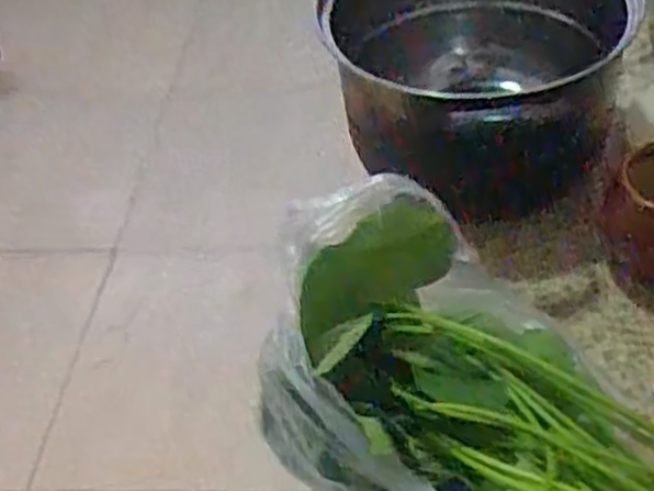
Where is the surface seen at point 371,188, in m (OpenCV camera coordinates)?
(0.033, -0.038, 0.577)

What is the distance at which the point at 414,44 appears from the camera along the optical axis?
3.012ft

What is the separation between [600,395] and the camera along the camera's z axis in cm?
57.3

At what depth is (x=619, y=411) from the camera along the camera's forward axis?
57.1 cm

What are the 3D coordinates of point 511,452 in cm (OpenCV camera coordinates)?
(12.6, 14.0, 54.2)

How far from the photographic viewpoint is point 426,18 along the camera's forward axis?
35.56 inches

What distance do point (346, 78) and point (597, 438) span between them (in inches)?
14.72

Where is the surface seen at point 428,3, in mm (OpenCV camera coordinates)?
(111, -250, 894)

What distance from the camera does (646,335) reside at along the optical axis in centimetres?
66.7

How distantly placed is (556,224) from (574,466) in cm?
29.3

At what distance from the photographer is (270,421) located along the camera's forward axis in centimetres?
59.1

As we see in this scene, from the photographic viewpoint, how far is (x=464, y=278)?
63.8 cm

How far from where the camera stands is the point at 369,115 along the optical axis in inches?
29.22

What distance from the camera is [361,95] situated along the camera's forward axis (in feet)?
2.37
